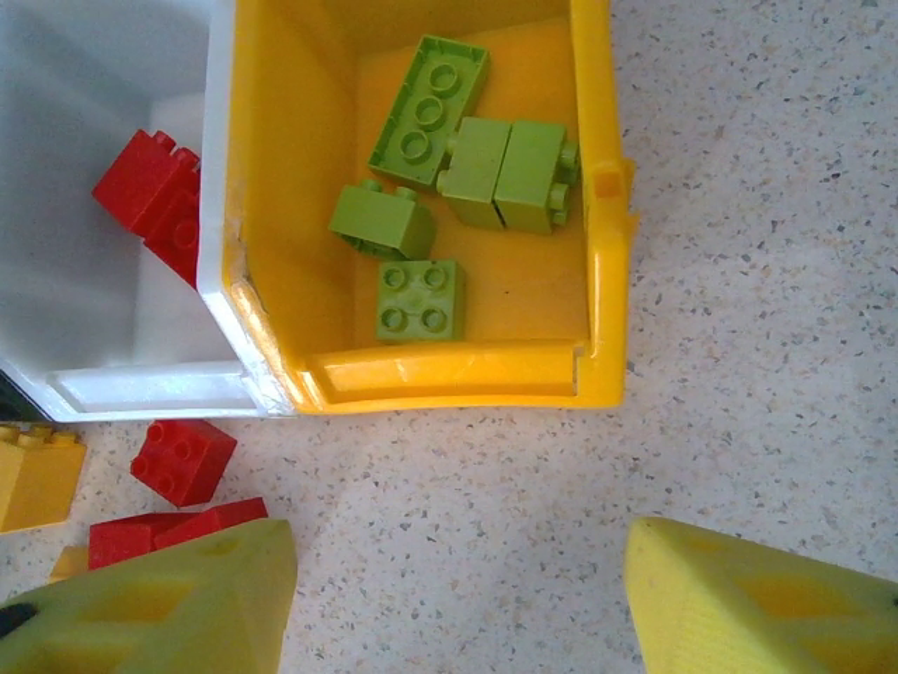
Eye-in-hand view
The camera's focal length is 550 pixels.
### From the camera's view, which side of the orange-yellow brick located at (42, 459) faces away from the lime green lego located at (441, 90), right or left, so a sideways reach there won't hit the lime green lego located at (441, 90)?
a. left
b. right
a. left

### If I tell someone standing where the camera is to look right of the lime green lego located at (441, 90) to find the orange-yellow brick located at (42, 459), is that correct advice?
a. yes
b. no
b. no

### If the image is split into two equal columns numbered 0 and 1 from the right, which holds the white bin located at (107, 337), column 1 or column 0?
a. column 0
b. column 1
b. column 1

